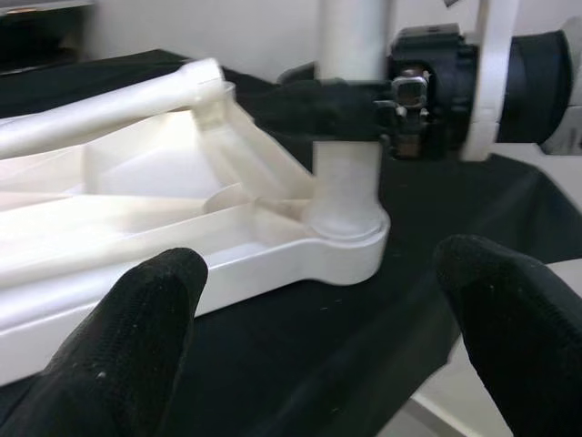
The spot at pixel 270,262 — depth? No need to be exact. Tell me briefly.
10 inches, roughly.

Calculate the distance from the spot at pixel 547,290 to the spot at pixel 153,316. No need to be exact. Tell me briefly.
Around 3 inches, point to point.

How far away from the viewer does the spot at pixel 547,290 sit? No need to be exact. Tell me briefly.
Approximately 3 inches.

